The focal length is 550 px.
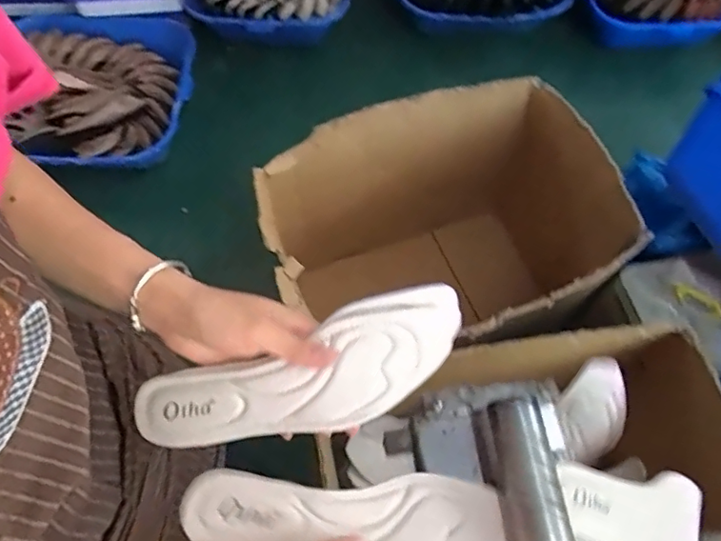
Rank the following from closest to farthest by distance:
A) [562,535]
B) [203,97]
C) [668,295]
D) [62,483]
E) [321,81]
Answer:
1. [62,483]
2. [562,535]
3. [668,295]
4. [321,81]
5. [203,97]

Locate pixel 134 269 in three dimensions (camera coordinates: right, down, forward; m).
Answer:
(-0.148, -0.001, 0.366)

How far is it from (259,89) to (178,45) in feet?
1.095

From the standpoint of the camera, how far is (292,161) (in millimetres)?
1098

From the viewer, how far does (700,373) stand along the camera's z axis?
860 millimetres

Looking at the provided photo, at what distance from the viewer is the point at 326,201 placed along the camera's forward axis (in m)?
1.333

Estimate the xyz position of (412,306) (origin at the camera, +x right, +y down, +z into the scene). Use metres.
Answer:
(0.036, 0.024, 0.370)

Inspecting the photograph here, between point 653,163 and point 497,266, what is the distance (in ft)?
1.506

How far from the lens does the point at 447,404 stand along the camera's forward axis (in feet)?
1.408

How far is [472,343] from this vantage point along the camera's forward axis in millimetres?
888

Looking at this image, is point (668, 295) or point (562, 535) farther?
point (668, 295)

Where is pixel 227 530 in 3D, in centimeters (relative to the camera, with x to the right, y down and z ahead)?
(-8.7, 16.9, 36.0)

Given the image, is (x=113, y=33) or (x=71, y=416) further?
(x=113, y=33)

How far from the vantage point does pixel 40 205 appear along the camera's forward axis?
363 mm

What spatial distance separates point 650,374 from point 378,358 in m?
0.782

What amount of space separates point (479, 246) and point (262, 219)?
2.296 ft

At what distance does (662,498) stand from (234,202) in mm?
1992

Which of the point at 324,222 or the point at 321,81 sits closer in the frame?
the point at 324,222

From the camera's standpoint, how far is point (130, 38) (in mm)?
1715

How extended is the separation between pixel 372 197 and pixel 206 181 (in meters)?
1.004

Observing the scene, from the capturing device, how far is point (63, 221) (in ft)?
1.203

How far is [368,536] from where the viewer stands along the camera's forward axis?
0.368 metres

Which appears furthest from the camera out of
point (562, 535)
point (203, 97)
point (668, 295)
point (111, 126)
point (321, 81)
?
point (203, 97)
